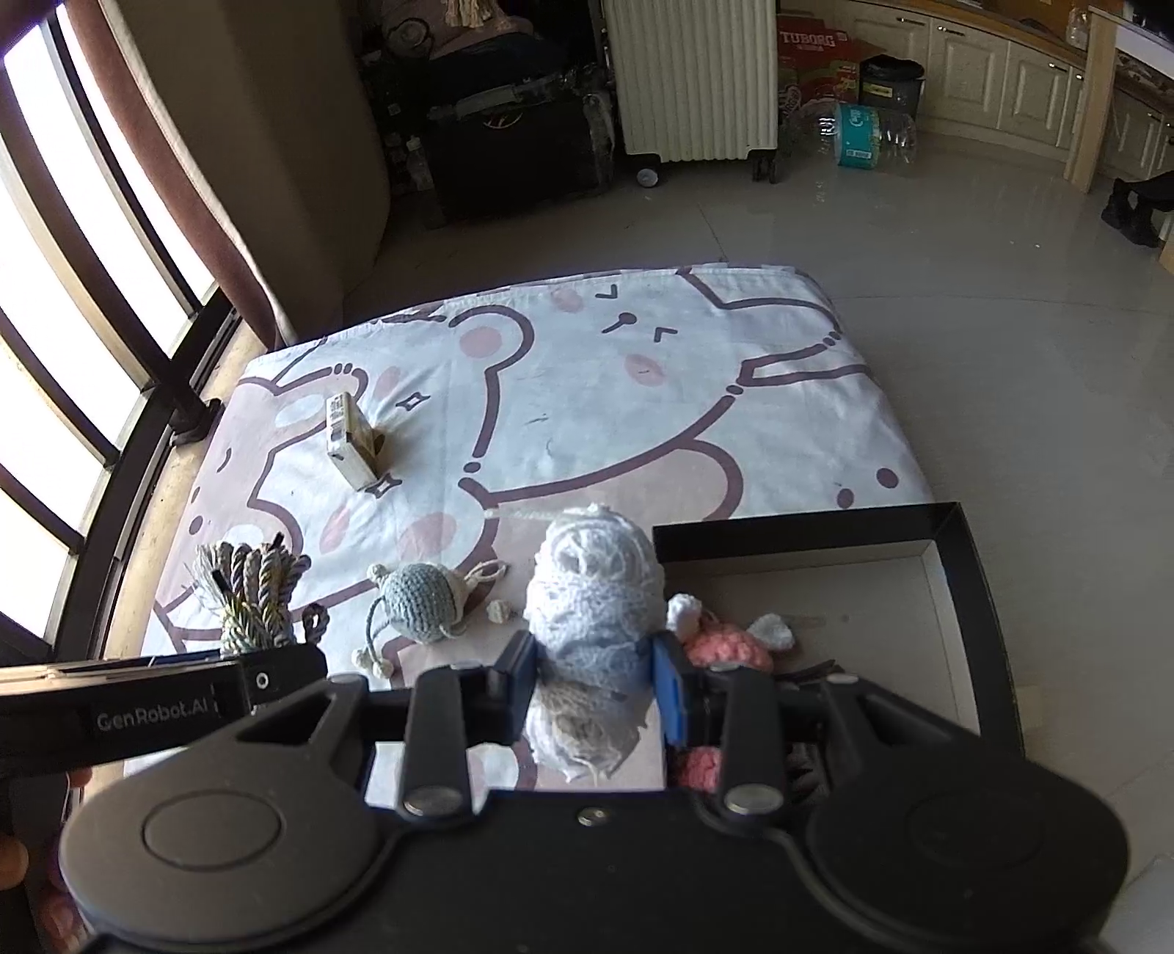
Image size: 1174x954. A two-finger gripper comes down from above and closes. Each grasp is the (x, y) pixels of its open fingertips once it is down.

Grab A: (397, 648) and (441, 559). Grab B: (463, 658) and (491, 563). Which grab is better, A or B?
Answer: A

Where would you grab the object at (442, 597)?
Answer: [[390, 644], [467, 564]]

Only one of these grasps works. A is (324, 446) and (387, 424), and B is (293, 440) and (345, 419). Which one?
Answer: A

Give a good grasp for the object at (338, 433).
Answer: [[320, 452], [390, 432]]

